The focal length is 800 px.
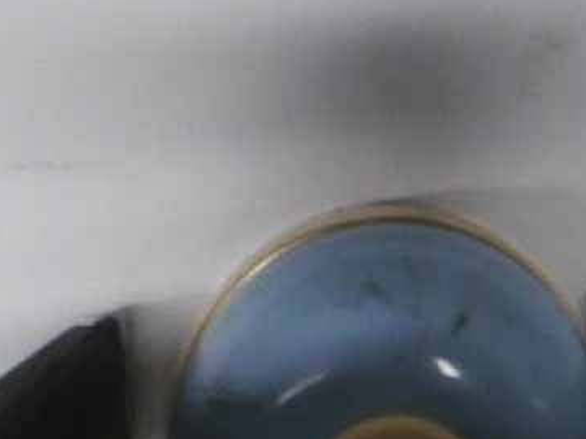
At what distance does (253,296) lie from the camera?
0.106 metres

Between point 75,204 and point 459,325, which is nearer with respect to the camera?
point 459,325

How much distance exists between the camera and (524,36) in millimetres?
126

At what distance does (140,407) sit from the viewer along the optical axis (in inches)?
5.20

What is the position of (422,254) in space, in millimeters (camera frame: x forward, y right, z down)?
(101, 17, 4)

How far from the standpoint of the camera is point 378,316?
0.095m

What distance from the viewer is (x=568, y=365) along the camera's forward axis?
0.319ft

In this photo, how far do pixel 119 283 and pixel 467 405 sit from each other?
0.064 metres

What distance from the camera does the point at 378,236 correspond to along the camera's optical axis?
4.13 inches

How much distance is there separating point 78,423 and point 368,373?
0.125 feet

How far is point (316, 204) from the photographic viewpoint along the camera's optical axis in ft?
0.424

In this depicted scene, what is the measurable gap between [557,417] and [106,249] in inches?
2.93

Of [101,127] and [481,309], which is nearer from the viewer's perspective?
[481,309]

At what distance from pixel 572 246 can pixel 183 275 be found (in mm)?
63

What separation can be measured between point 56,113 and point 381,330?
0.224 ft

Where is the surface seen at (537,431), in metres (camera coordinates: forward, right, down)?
(0.093, 0.029, 0.025)

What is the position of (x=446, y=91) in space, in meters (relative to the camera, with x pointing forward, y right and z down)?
(0.127, 0.025, -0.021)

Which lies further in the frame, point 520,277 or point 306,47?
point 306,47

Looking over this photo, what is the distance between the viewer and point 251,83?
129 millimetres

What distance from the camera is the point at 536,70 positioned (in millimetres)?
126
